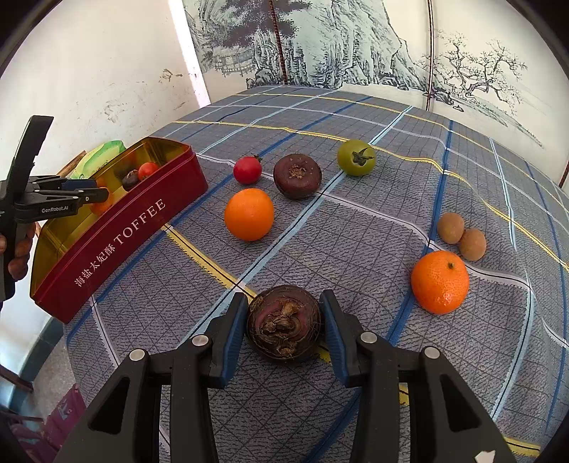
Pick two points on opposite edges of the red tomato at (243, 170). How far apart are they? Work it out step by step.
Actual span ≈ 2.8 cm
Edge pixels: (233, 173), (261, 166)
Apparent span = √((261 - 233)² + (173 - 166)²) = 29 px
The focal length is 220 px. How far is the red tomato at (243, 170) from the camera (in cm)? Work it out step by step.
Distance = focal length · actual span / apparent span = 220 · 2.8 / 29 = 21.2 cm
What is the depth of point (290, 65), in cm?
57.6
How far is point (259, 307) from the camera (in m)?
0.105
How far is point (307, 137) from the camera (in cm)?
27.2
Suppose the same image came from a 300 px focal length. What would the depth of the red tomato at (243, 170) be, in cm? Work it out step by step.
Distance = focal length · actual span / apparent span = 300 · 2.8 / 29 = 29.0 cm
